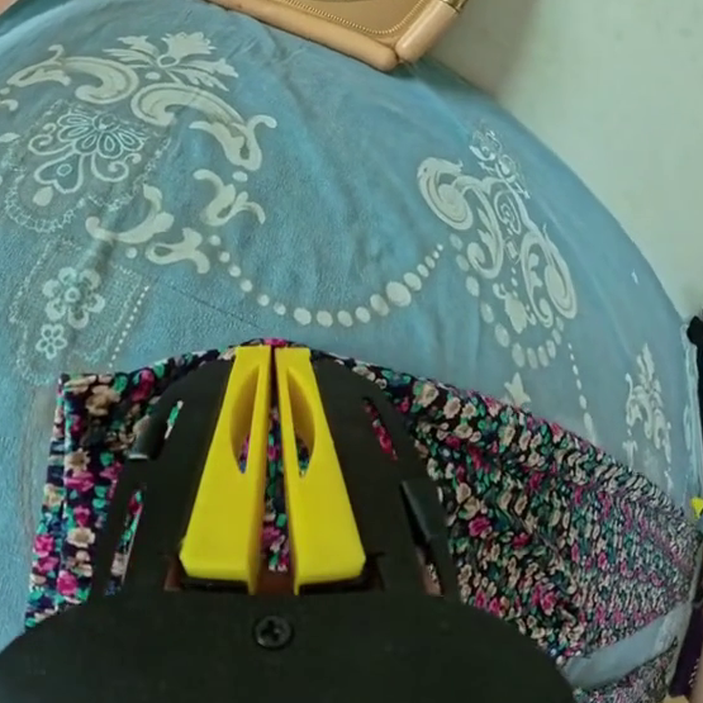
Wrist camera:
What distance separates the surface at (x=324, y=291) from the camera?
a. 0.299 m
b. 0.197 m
a
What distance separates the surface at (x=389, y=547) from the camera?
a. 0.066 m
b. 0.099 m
a
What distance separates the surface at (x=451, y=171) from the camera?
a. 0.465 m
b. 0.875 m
a
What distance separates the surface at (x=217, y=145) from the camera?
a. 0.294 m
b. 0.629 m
a
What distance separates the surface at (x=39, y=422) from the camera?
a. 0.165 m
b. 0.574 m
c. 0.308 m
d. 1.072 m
a
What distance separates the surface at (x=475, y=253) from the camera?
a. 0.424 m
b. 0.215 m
a
